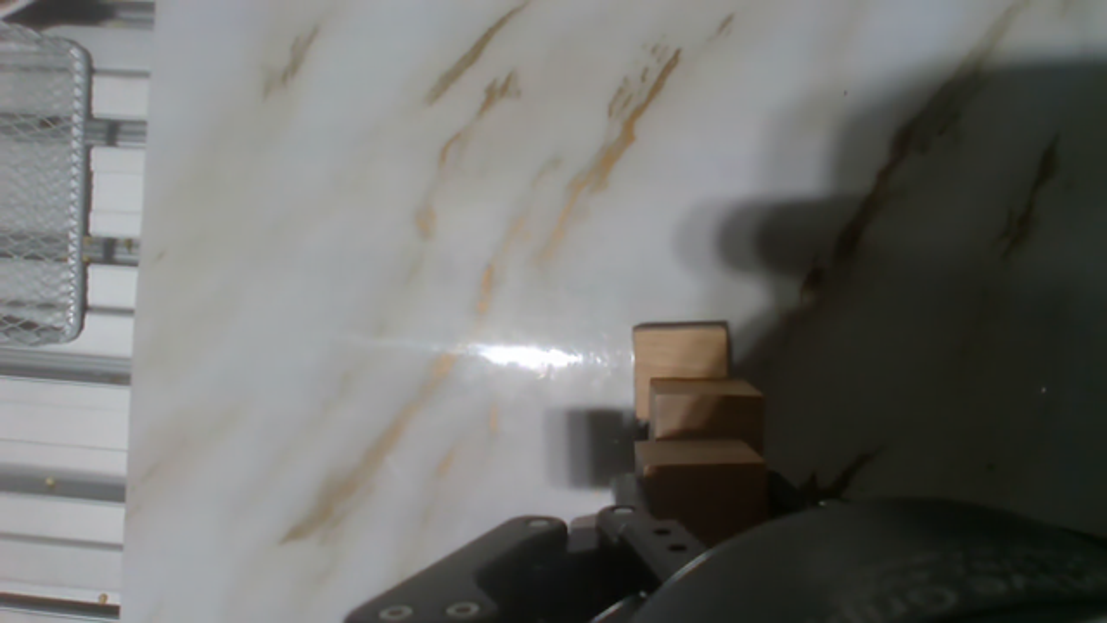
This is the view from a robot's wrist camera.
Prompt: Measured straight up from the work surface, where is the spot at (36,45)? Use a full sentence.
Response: The spot at (36,45) is 0.0 cm above the work surface.

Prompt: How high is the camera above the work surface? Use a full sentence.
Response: The lens's height over the work surface is 28.4 cm.

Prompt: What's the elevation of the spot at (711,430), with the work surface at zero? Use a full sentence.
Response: The spot at (711,430) is 8.0 cm above the work surface.

